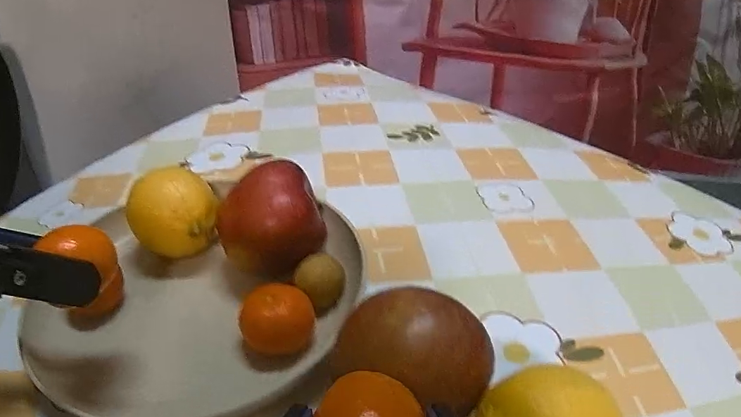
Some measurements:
Operator: In a coordinate system for this image where y increases upward, would the yellow lemon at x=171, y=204 get a higher y value than the small yellow fruit at x=319, y=275?
Robot: Yes.
Operator: If the small yellow fruit at x=319, y=275 rolls and bumps the yellow lemon, does the yellow lemon get pushed right or left as the camera sees it?
Robot: Left.
Operator: If the camera image is displayed rotated a half-turn, which side, right or left, would the yellow lemon be on relative to the small yellow fruit at x=319, y=275?
Robot: Right.
